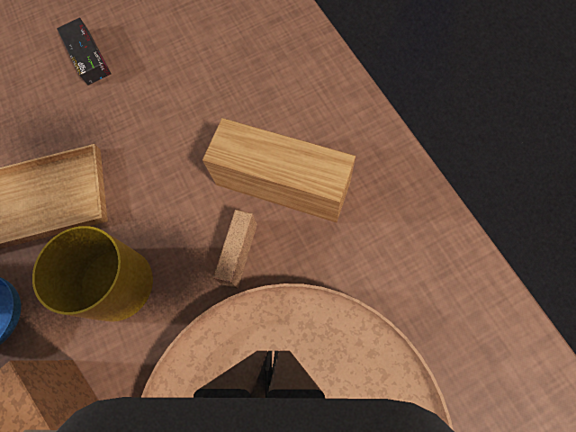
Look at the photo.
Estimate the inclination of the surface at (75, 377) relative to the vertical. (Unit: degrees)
~0°
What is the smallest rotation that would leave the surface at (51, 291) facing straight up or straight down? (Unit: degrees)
~90°
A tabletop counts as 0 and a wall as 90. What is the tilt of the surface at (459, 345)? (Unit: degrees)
~0°
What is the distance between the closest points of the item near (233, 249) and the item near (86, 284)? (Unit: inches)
~2.1 inches
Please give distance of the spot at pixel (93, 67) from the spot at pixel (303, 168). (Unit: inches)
~8.8 inches
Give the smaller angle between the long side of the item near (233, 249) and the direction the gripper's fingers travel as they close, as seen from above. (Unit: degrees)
~75°
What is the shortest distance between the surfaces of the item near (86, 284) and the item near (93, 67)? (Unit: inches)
~6.4 inches
